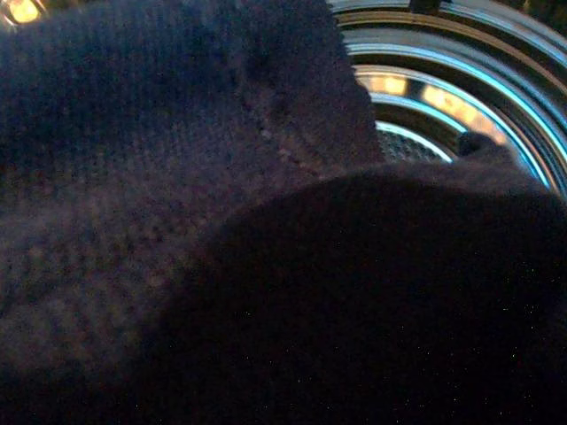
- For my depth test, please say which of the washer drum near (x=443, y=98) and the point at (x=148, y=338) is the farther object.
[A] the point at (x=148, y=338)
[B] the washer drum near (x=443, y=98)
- B
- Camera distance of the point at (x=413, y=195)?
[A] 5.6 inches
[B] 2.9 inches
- B
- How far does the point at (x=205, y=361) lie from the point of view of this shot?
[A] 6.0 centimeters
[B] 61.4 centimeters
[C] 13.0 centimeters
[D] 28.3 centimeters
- A
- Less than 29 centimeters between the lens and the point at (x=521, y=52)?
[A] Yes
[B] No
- B
